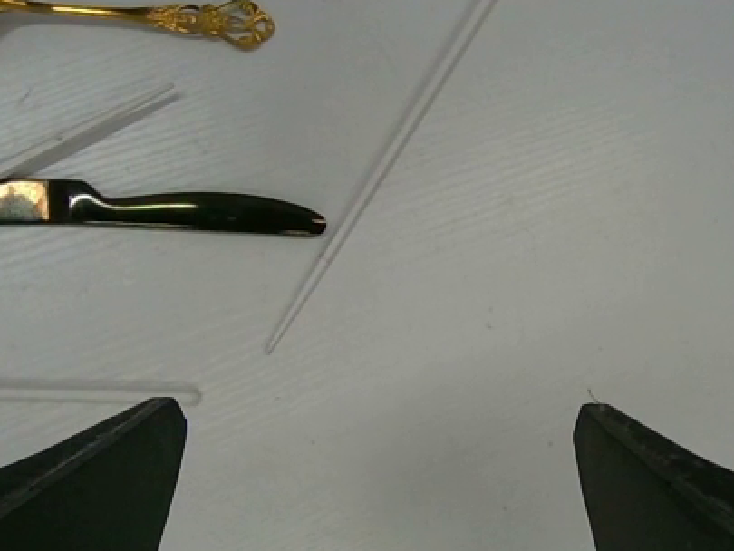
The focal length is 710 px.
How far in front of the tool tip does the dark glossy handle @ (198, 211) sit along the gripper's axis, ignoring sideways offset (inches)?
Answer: 6.1 inches
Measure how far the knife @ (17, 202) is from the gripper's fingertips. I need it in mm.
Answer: 226 millimetres
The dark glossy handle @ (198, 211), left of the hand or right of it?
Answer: left
